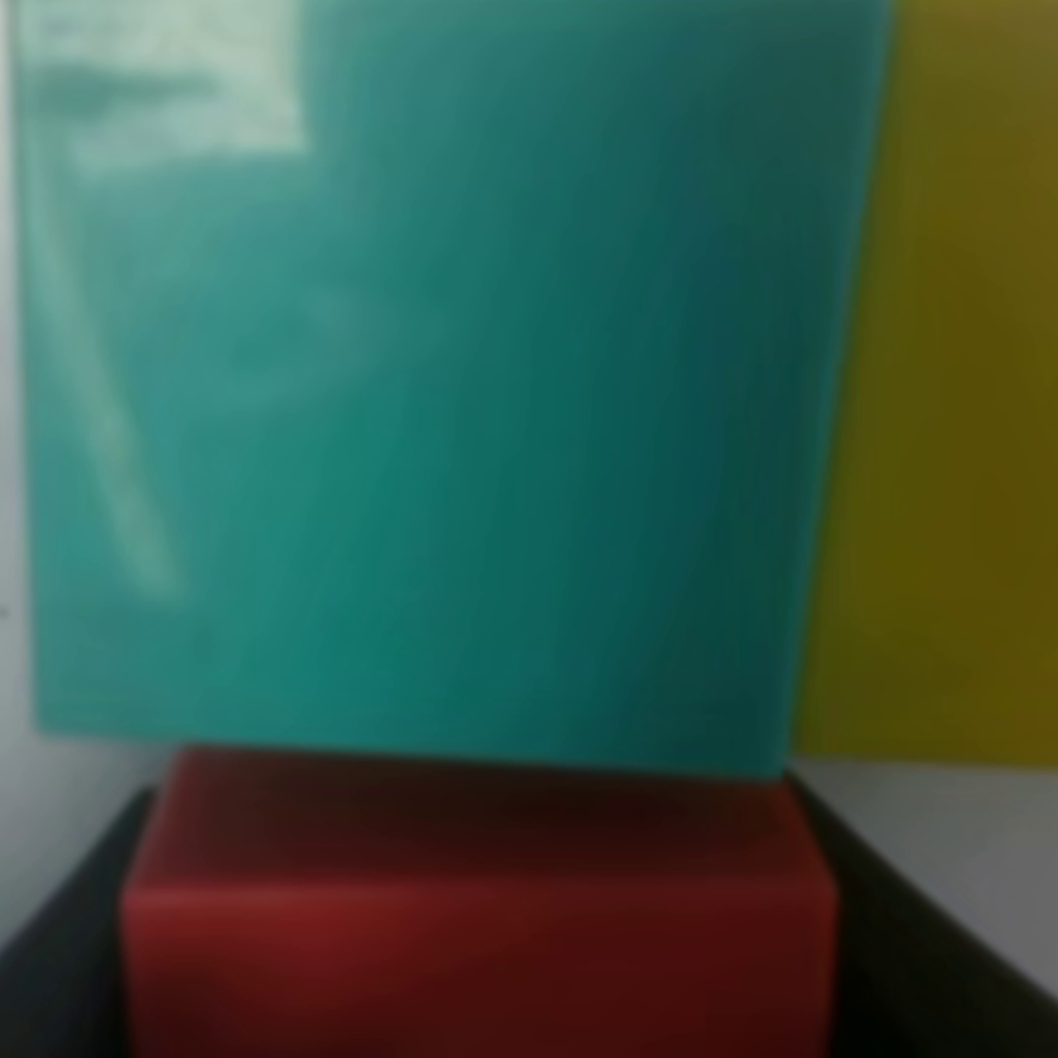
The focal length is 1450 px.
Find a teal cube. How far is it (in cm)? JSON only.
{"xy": [445, 363], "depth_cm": 7.4}
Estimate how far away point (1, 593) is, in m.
0.106
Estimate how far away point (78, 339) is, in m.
0.074
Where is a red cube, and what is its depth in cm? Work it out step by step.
Location: (474, 902)
Edge pixels: (121, 905), (836, 905)
Apparent size = 836 - 121 = 715 px
Real size ~ 4.2 cm
Distance = focal length * real size / apparent size = 1450 * 4.2 / 715 = 8.5 cm
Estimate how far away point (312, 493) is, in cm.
7.6
